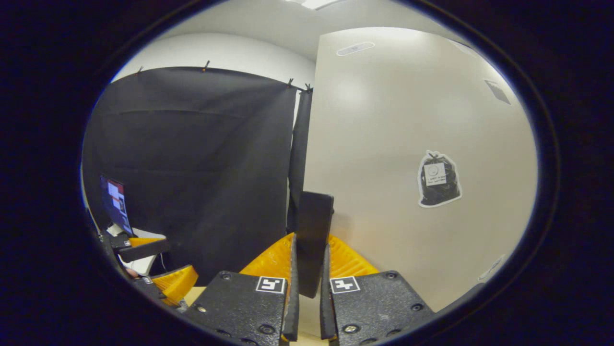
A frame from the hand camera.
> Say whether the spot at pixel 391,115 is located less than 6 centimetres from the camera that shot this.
No.
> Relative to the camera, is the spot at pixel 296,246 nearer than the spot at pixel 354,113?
Yes.
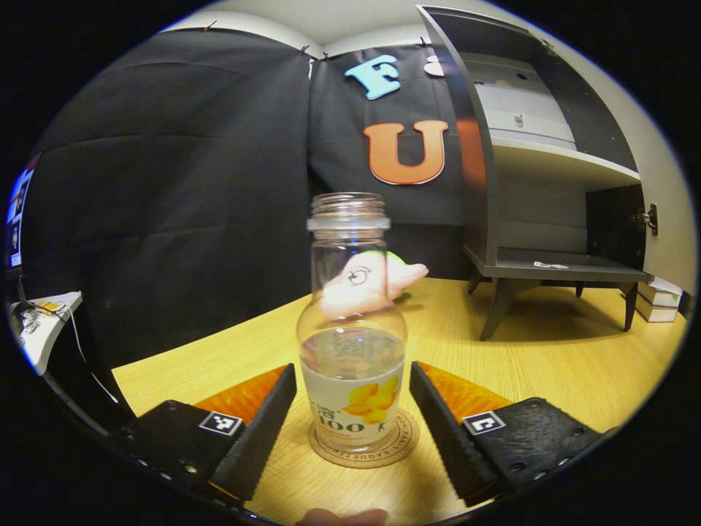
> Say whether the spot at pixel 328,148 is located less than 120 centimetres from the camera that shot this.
Yes.
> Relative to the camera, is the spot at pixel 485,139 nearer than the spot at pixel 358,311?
No.
